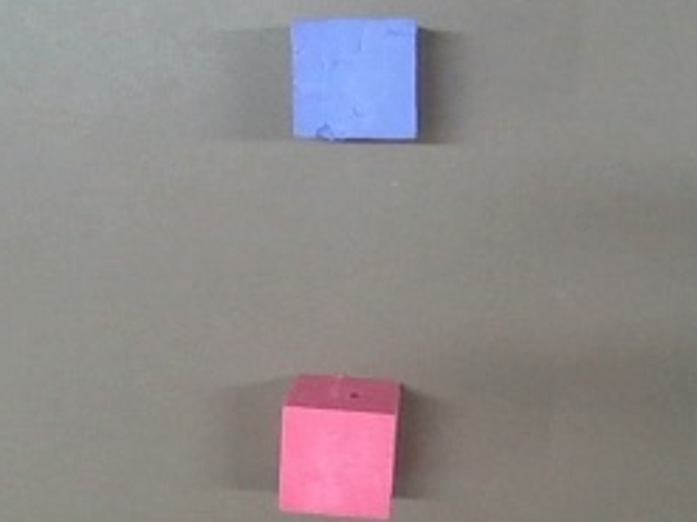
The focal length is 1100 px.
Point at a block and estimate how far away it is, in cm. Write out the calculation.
Position in the image: (337, 435)
Edge pixels: (334, 513), (344, 376)
Span in the image = √((344 - 334)² + (513 - 376)²) = 137 px
True span ≈ 7.8 cm
Depth = focal length · true span / span in the image = 1100 · 7.8 / 137 = 62.6 cm
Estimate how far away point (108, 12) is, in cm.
60.0
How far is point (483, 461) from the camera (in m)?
0.635
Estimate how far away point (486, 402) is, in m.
0.629
